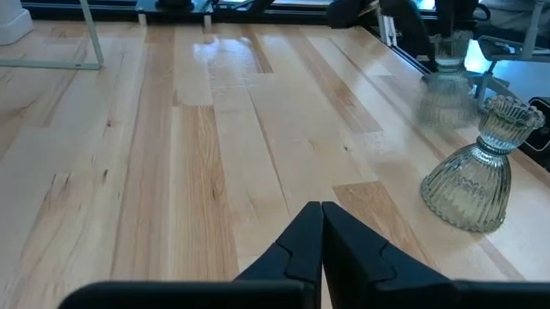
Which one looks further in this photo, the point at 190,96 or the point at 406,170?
the point at 190,96

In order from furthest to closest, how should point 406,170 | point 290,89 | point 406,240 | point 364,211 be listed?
1. point 290,89
2. point 406,170
3. point 364,211
4. point 406,240

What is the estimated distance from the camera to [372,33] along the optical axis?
0.64 meters

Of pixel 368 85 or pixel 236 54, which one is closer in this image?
pixel 368 85

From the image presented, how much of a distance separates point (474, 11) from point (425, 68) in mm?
325

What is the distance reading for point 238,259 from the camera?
0.710 feet

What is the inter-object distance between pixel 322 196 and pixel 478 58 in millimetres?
2536

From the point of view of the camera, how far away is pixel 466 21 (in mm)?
705

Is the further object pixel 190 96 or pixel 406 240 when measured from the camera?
pixel 190 96

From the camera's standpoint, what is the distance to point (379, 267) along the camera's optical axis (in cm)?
6.1

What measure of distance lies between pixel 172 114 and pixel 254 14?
0.35m

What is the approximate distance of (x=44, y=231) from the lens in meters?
0.23

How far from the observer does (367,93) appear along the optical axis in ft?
1.41

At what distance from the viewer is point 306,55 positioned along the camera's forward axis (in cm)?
52.1

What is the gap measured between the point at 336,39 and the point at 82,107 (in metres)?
0.43

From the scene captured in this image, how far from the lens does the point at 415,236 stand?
0.24m

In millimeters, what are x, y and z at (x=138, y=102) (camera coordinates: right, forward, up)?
(-151, 369, 58)

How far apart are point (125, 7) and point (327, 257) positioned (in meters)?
0.64

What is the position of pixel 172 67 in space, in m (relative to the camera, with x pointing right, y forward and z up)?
(-0.137, 0.447, 0.117)

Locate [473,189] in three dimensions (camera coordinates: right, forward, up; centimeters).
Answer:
(15.7, 24.5, -2.8)

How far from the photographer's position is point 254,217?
247mm

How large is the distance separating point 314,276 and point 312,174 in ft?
0.77

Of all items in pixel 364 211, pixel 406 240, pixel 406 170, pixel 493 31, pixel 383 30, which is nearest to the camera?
pixel 406 240
